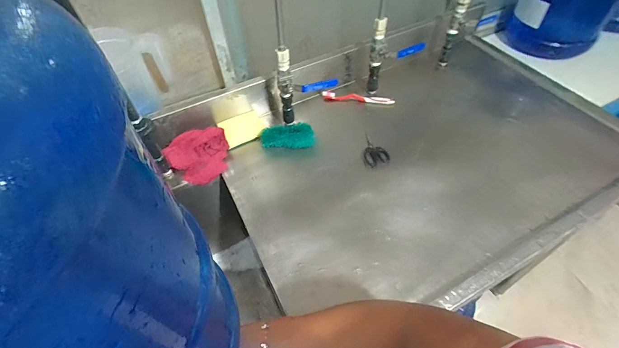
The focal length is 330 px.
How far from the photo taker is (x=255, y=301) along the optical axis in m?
0.91

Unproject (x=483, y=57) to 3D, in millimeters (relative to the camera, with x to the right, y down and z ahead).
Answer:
(524, -350, 992)

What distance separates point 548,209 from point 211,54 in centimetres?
80.9

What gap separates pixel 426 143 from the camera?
39.75 inches

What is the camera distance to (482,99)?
1089 millimetres

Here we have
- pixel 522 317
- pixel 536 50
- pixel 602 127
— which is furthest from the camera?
pixel 522 317

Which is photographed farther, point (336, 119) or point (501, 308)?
point (501, 308)

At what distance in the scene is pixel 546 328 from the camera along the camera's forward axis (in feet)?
4.81

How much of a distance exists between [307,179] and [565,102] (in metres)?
0.68

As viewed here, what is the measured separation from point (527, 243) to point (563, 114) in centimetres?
46.6

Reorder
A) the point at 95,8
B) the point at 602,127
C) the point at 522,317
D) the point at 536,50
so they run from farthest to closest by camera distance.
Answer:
the point at 522,317 → the point at 536,50 → the point at 602,127 → the point at 95,8

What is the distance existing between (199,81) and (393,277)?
2.177 ft

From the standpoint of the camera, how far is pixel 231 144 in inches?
30.88

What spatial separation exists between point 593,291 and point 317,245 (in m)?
1.42

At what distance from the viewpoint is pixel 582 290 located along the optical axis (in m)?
1.39

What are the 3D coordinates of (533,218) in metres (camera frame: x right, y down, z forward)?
(0.432, 0.086, 0.636)

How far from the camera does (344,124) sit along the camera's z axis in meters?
0.81

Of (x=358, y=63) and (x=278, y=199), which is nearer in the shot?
(x=278, y=199)

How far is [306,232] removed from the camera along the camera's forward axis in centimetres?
66.8

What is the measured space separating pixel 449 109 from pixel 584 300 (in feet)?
3.82

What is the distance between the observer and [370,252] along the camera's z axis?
615 mm

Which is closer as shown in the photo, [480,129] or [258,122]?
[258,122]

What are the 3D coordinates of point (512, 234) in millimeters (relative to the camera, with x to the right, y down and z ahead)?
(384, 114, 625)
